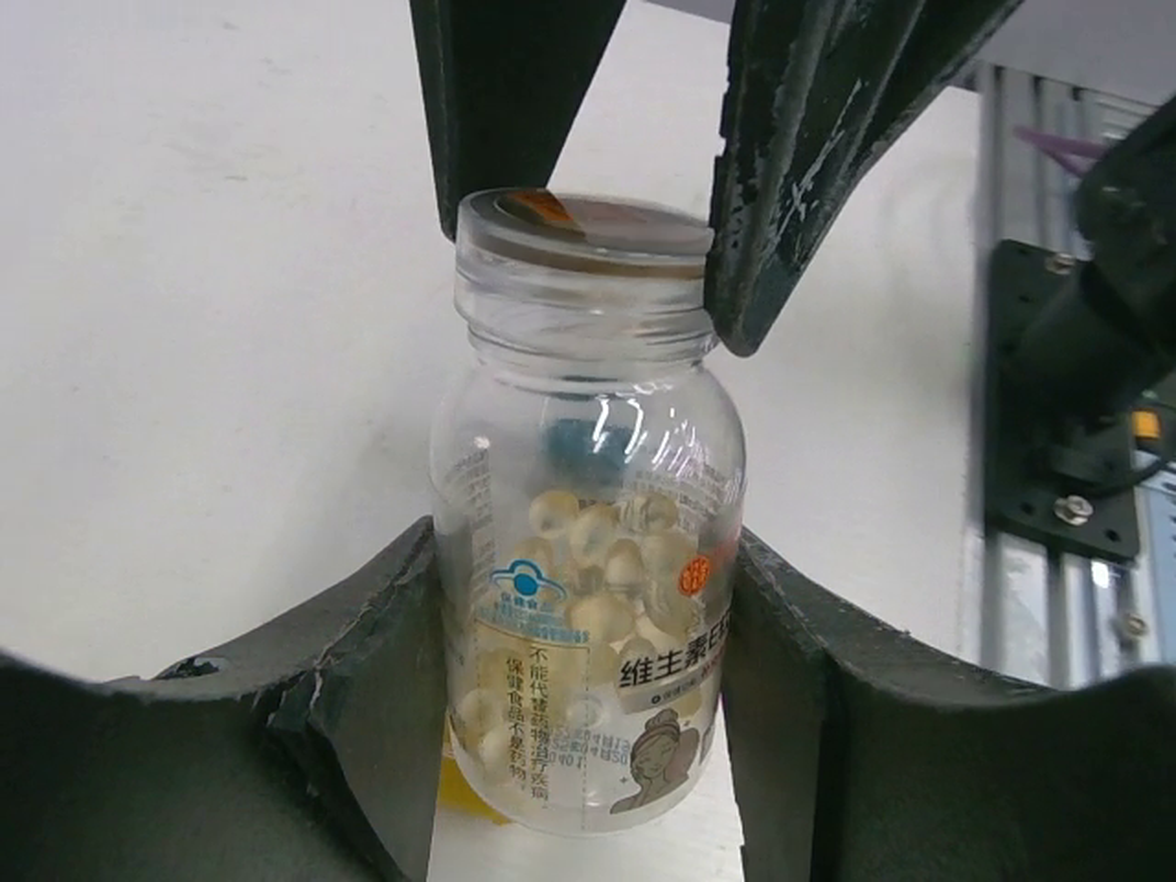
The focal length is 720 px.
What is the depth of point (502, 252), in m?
0.087
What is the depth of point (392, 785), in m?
0.096
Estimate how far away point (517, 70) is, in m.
0.104
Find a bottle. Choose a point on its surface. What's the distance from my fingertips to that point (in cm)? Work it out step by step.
Where the fingertips would meet: at (589, 535), depth ≈ 14.9 cm
Bottle: at (585, 449), depth ≈ 9.3 cm
Ahead = object depth - fingertip depth = 9.3 - 14.9 = -5.6 cm
Right of the fingertips ≈ -0.1 cm
Down from the fingertips ≈ -1.8 cm
Straight-line distance = sqrt(ahead^2 + right^2 + down^2) = sqrt((-5.6)^2 + (-0.1)^2 + (-1.8)^2) = 5.9 cm
